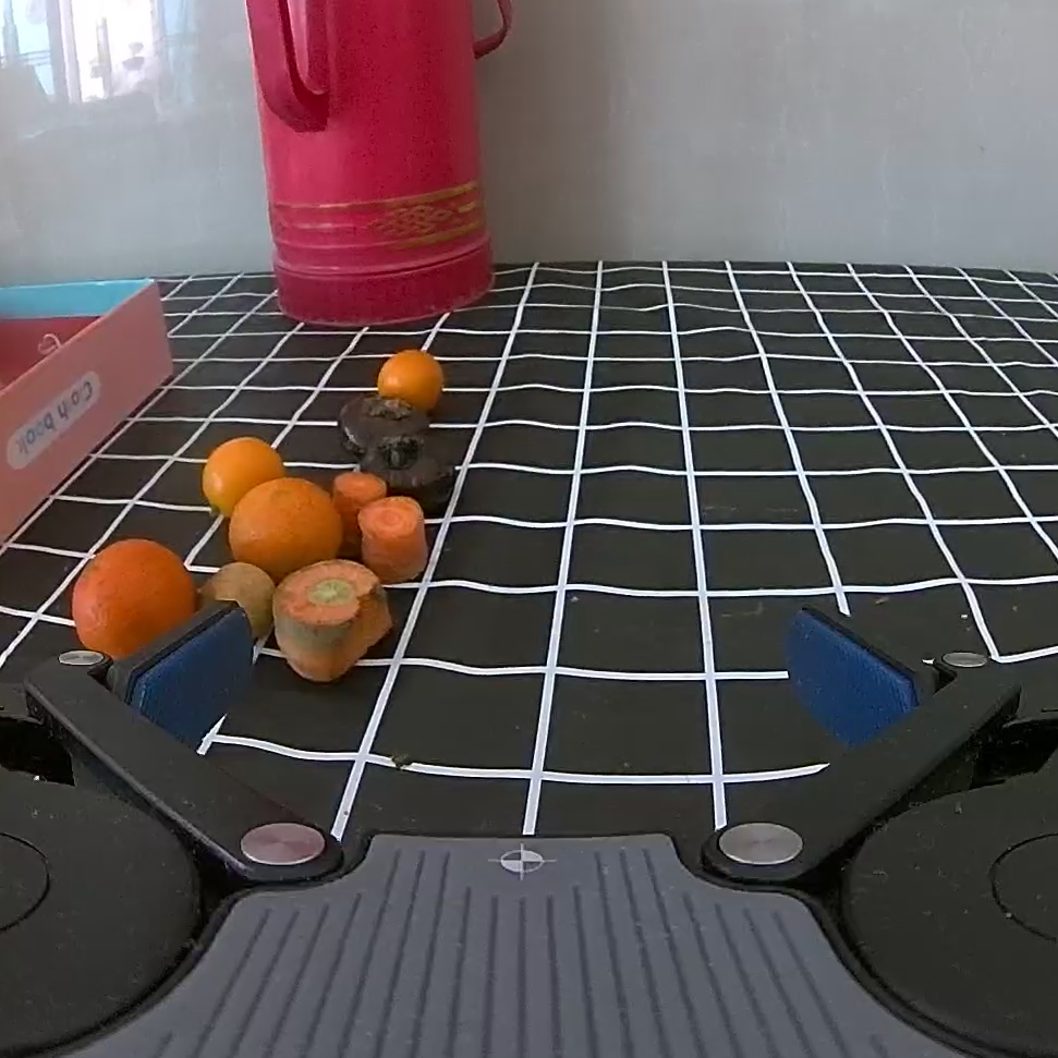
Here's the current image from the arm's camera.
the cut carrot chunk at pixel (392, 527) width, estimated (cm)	2
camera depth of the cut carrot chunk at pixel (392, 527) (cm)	27
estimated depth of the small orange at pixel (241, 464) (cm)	30
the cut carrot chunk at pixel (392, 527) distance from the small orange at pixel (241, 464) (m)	0.07
